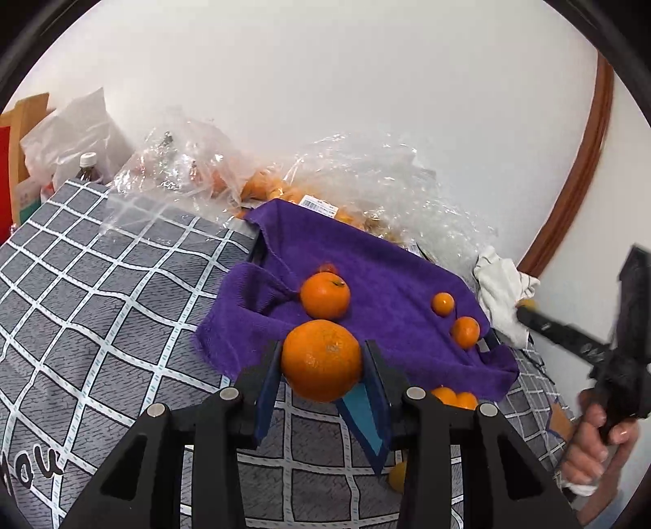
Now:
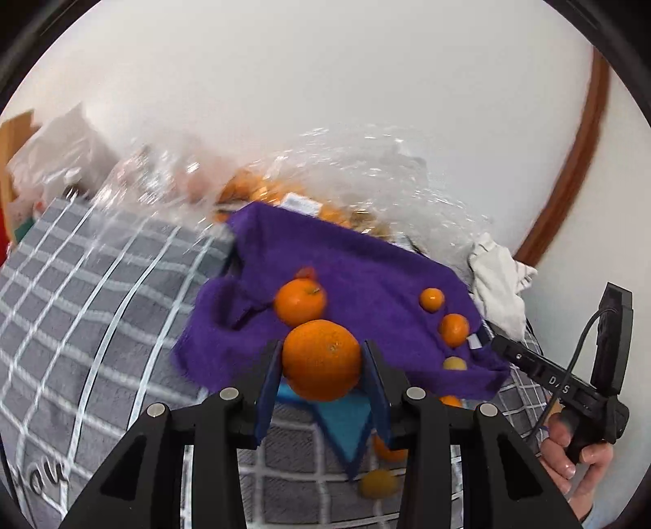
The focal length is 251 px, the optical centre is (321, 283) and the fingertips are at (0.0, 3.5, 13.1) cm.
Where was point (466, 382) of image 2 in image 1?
[478, 381]
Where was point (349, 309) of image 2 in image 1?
[368, 308]
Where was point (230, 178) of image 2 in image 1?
[250, 176]
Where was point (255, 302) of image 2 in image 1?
[280, 292]
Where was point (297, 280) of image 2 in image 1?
[321, 274]
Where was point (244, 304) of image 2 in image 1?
[270, 292]
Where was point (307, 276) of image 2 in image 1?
[330, 271]
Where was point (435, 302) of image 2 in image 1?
[446, 306]
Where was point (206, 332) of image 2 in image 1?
[232, 317]
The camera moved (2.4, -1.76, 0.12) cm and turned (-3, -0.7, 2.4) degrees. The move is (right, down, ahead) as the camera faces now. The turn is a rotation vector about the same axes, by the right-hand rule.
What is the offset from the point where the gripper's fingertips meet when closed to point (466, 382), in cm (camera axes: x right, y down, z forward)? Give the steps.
In image 1: (478, 381)
Lens distortion: significant, but it mostly cancels in the depth
With the camera's turn undone = (478, 381) rotated by (3, 0.7, -2.4) degrees = (483, 360)
Parallax in y = 360 - 382 = -22 px
Pixels from centre = 360 - 283 = 77 px
Depth = (focal length · move down - pixels from centre · move ahead) / parallax = (251 · (-1.76) - 77 · 0.12) / (-22) = (-441.76 - 9.24) / (-22) = -451 / (-22) = 20.5 cm
Right of the camera ≈ 14.4 cm
Down from the camera ≈ 9.9 cm
From the fingertips = (right, down, depth) - fingertips = (14.4, 9.9, 20.5) - (0.0, 3.5, 13.1) = (14.4, 6.4, 7.4) cm
Between the fingers? no
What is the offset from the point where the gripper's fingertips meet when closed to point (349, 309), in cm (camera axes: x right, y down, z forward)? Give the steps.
In image 1: (368, 308)
Lens distortion: small
With the camera's turn undone = (368, 308) rotated by (3, 0.7, -2.4) degrees = (372, 293)
Parallax in x = 372 - 349 = 23 px
Pixels from centre = 372 - 321 = 51 px
Depth = (focal length · move right - pixels from centre · move ahead) / parallax = (251 · 2.4 - 51 · 0.12) / 23 = (602.4 - 6.12) / 23 = 596.28 / 23 = 25.9 cm
Right of the camera = (x - centre x) · depth / focal length = (349 - 321) · 25.9 / 251 = 2.9 cm
Down from the camera = (y - centre y) · depth / focal length = (309 - 283) · 25.9 / 251 = 2.7 cm
From the fingertips = (right, down, depth) - fingertips = (2.9, 2.7, 25.9) - (0.0, 3.5, 13.1) = (2.9, -0.8, 12.8) cm
Between the fingers? no
